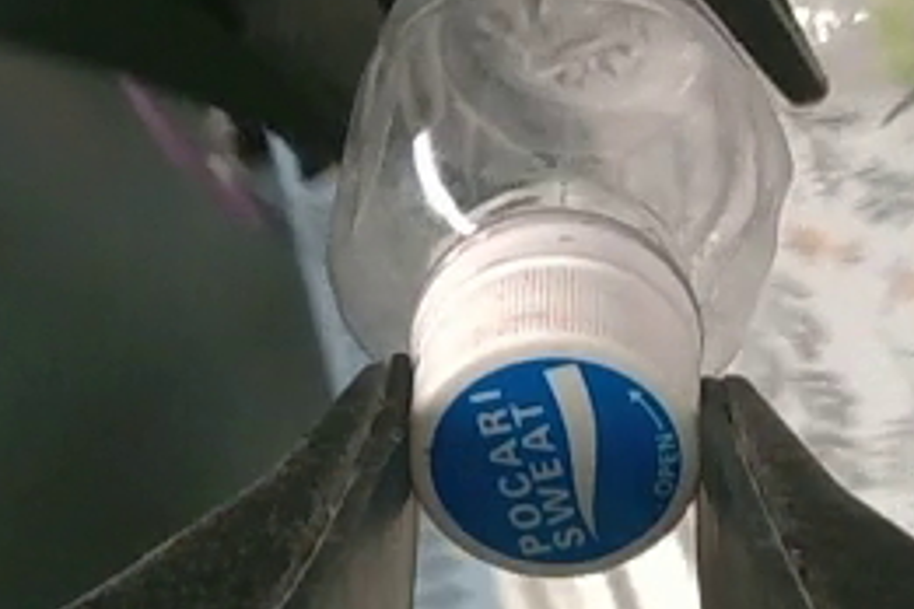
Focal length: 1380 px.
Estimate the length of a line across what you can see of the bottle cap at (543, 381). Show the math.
True size ≈ 2.8 cm
Endpoints: (414, 381), (702, 381)
Size in the image = 702 − 414 = 288 px
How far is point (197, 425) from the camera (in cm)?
58.8
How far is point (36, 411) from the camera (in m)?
0.628
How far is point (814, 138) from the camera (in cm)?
52.0
